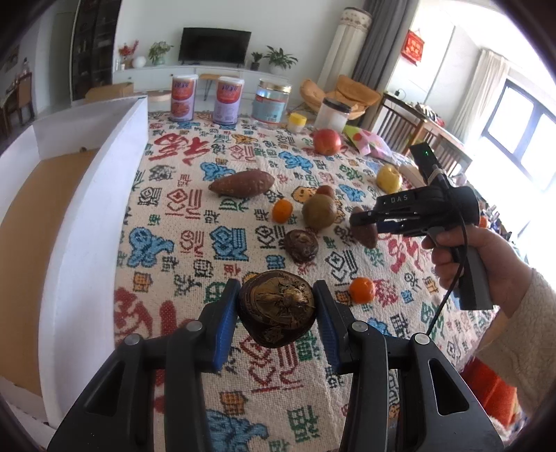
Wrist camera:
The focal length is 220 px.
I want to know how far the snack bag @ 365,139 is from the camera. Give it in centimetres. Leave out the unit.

54.7

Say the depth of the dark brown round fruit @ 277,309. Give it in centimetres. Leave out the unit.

9.5

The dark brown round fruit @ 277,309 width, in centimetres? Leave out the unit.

3.9

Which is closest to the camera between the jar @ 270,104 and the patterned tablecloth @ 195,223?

patterned tablecloth

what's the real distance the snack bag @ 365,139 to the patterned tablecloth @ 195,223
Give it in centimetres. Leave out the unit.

53.0

